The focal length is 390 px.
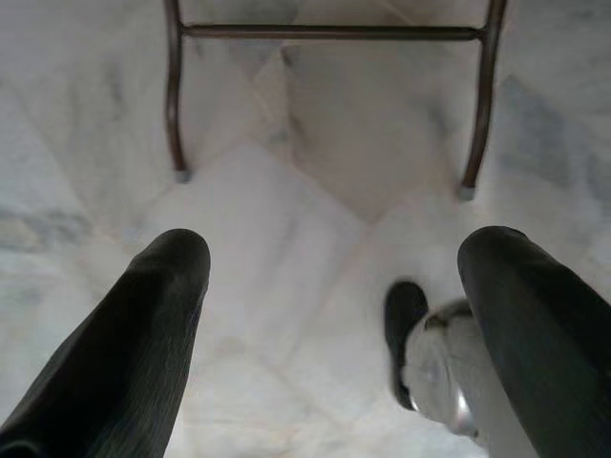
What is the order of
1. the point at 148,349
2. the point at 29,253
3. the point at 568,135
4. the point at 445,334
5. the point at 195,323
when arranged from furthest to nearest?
the point at 29,253 > the point at 568,135 > the point at 445,334 > the point at 195,323 > the point at 148,349

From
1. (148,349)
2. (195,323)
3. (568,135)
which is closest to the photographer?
(148,349)

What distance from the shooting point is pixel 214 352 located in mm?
621

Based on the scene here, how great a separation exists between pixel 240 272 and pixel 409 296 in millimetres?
264

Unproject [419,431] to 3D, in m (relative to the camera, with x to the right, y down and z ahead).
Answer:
(0.166, 0.308, 0.585)

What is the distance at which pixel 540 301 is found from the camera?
0.236 feet

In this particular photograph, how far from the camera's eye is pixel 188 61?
2.129 ft

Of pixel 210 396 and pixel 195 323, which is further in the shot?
pixel 210 396

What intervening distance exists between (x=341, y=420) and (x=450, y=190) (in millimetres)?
392

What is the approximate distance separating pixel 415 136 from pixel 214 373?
0.49 metres

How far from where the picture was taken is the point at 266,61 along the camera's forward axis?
635 mm

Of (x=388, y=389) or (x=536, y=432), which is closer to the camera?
(x=536, y=432)

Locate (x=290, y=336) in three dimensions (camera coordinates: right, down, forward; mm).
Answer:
(-30, 170, 611)

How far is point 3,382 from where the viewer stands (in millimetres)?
660

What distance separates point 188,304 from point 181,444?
2.144 feet

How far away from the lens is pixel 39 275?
659 millimetres

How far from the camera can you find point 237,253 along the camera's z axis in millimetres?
624

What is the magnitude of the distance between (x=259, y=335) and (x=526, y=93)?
56.0 centimetres

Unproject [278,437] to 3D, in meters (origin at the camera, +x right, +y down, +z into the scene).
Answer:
(-0.050, 0.328, 0.605)

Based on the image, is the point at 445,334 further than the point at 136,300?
Yes

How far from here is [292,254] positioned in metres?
0.62

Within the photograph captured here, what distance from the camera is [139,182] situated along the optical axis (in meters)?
0.65

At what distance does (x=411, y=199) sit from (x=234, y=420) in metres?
0.45
